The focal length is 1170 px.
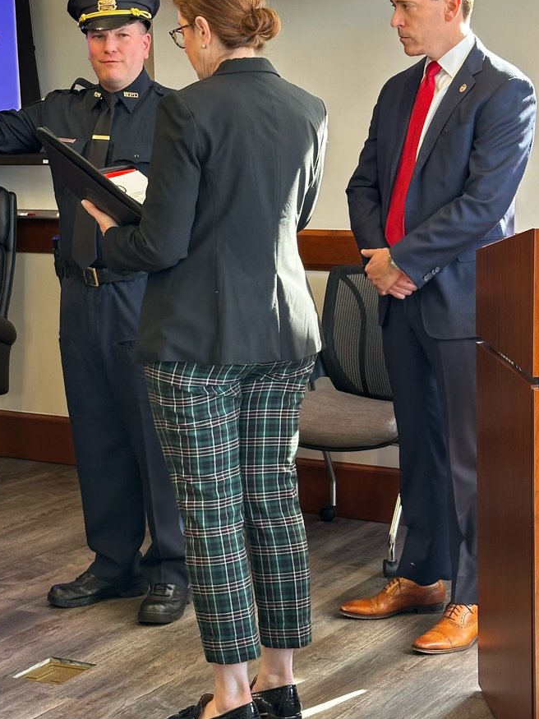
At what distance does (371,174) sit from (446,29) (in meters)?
0.47

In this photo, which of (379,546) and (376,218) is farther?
(379,546)

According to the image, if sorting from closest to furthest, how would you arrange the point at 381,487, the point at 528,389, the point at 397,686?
the point at 528,389 → the point at 397,686 → the point at 381,487

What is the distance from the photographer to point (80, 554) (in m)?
3.85

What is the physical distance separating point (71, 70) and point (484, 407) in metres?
2.95

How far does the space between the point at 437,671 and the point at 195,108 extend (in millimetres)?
1492

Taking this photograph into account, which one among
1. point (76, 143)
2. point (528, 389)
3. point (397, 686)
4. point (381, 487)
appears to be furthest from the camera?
point (381, 487)

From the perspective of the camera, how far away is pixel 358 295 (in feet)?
12.7

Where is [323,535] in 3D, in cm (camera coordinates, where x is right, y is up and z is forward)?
(18, -60, 402)

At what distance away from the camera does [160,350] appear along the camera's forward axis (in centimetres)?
230

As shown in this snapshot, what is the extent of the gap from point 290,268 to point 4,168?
9.77 ft

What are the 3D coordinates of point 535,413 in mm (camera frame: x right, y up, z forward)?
(473, -96, 2085)

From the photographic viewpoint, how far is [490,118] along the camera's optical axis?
2.89 metres

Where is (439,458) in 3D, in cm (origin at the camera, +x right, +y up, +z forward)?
(46, -27, 319)

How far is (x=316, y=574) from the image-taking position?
3.60m

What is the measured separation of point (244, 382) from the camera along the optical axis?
243 cm

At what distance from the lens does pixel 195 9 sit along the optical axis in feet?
7.56

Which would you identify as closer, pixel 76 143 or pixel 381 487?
pixel 76 143

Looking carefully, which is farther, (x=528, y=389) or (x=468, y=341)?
(x=468, y=341)

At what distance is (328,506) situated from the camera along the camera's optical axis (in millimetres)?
4185

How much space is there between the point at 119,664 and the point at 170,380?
959 millimetres

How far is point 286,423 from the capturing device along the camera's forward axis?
2.46 meters

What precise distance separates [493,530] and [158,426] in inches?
29.0
